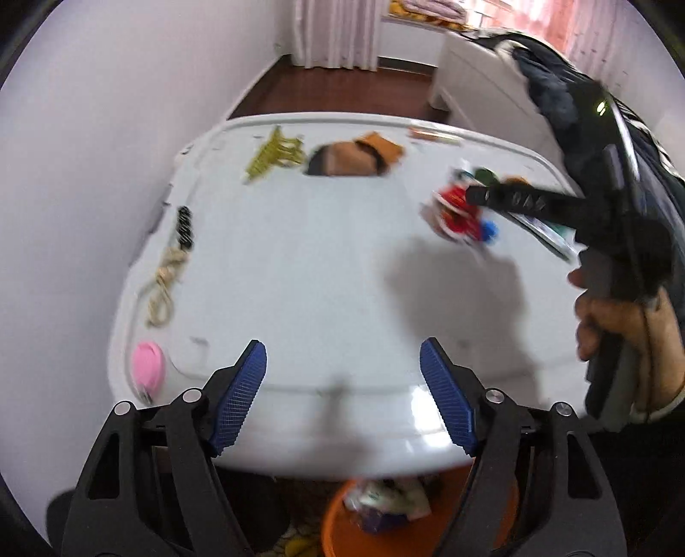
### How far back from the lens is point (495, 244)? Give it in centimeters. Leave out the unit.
26.2

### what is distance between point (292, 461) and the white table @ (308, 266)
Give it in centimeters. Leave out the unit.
16.3

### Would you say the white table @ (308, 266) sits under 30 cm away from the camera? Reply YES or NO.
YES

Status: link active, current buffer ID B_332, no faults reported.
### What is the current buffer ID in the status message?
The buffer ID is B_332.

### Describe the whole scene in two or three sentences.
A white surface with rounded corners stands beside a pale wall, with several small, colourful items scattered around its edges. Two black jaws with blue pads reach in from the bottom, and a hand on the right holds another black device. Curtains and a dark reddish-brown floor can be seen in the background.

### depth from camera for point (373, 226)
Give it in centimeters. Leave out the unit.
26.0

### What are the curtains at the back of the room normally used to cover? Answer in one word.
Windows

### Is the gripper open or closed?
The gripper is open.

